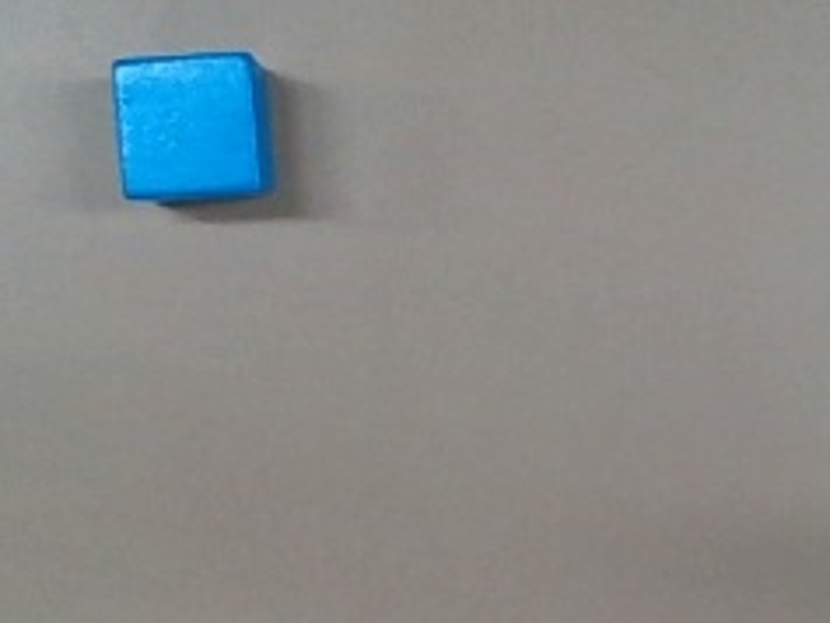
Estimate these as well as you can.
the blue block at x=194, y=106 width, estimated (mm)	52
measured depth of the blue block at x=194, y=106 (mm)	482
